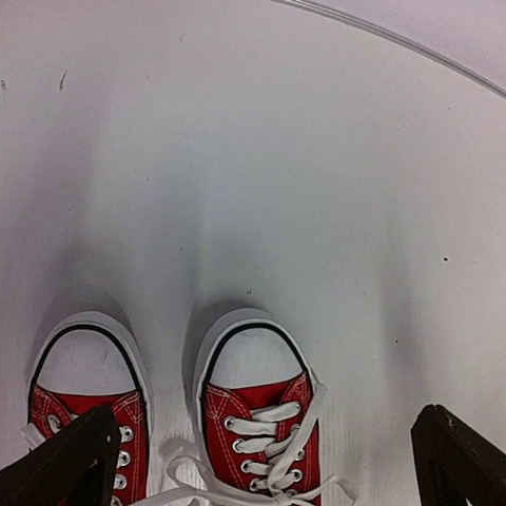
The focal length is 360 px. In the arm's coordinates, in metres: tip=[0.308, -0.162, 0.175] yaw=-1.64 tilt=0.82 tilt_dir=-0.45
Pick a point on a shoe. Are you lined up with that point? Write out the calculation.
Shoe: pixel (88, 366)
Going straight down, the gripper lands at: (183, 381)
Error right in the image ≈ -0.066 m
Error up in the image ≈ 0.008 m
Image right, in the arm's axes = (cos(yaw), sin(yaw)) = (cos(-1.64), sin(-1.64)) = (-0.069, -0.998)
Image up, in the arm's axes = (-sin(yaw), cos(yaw)) = (0.998, -0.069)
Move = error right × image right + error up × image up = -0.066 × (-0.069, -0.998) + 0.008 × (0.998, -0.069) = (0.013, 0.065) m
New position = tip + move = (0.308, -0.162) + (0.013, 0.065) = (0.321, -0.097) m
Length of the move = √(0.013² + 0.065²) = 0.066 m
Lined up (within 0.02 m)? 0.066 ≥ 0.02, so no
